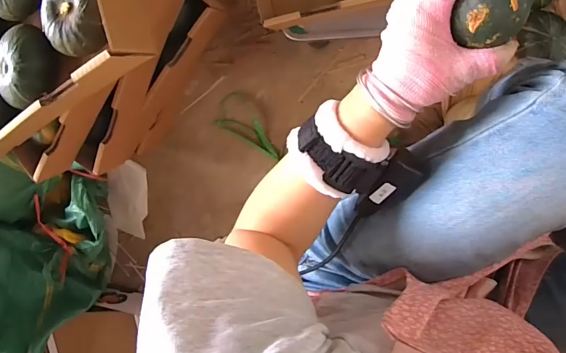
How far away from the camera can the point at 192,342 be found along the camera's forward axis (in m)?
0.184

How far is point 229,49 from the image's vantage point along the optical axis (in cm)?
73.2

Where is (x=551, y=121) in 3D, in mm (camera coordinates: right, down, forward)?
(204, -35, 260)

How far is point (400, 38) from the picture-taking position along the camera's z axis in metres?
0.285

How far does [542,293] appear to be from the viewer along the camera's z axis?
0.408 meters

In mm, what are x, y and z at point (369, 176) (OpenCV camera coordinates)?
(75, 1, 350)

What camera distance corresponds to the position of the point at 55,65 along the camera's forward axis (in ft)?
1.382

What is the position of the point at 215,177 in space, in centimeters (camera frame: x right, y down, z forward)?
(-13.4, 0.5, 80.7)

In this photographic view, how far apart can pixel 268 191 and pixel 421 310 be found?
16.4 centimetres

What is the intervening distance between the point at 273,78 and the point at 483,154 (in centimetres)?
48.7

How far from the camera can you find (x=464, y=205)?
31.7cm

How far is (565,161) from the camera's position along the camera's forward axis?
0.826 ft

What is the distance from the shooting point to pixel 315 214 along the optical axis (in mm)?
346

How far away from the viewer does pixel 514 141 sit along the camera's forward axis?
0.282 meters

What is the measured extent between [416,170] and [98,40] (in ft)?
1.109
